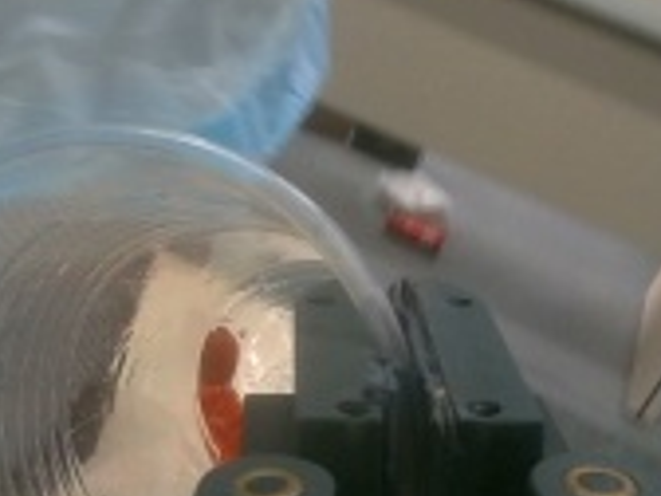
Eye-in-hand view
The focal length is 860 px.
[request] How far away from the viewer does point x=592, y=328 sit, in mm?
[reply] Approximately 1894 millimetres.
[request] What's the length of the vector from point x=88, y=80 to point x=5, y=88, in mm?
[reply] ~16 millimetres
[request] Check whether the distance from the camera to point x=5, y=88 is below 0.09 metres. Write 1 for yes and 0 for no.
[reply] 0
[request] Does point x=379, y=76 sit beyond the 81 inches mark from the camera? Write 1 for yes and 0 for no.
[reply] 0
